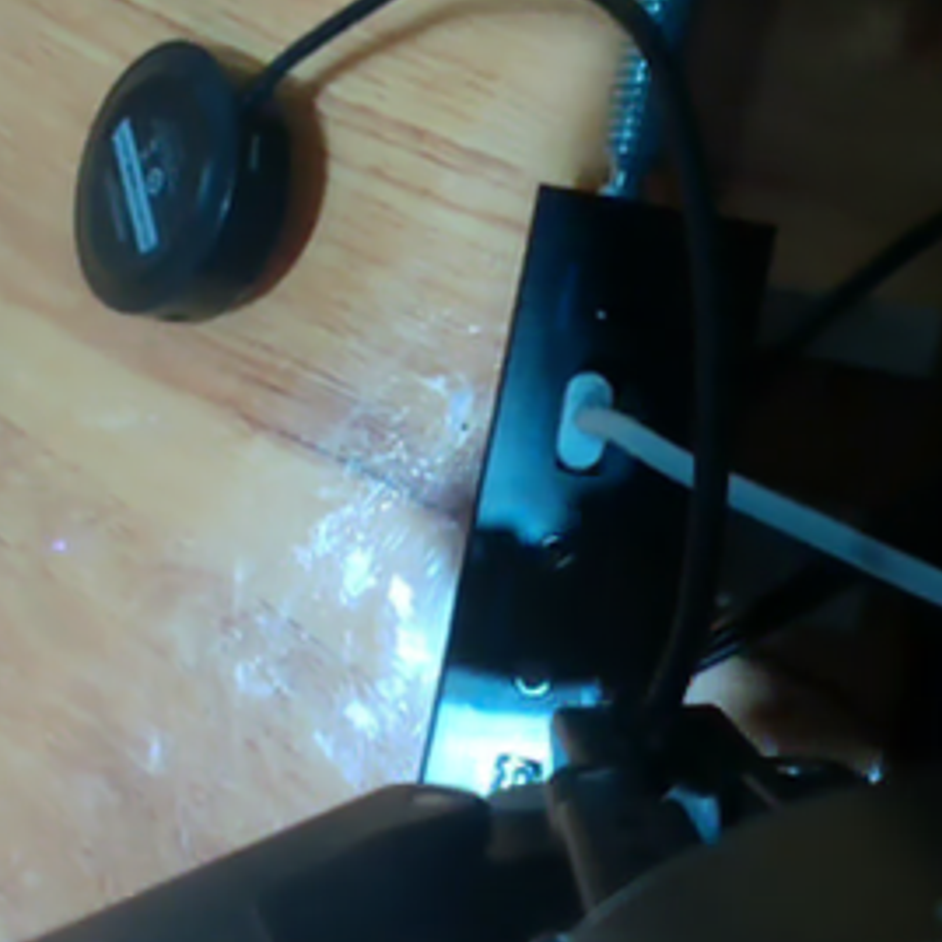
### What distance is the black puck from the camera at? (Unit: metres) No need to be exact.
About 0.34 m from the camera.

### I need the width of the black puck. (Unit: metres) No need to be exact.
About 0.05 m.

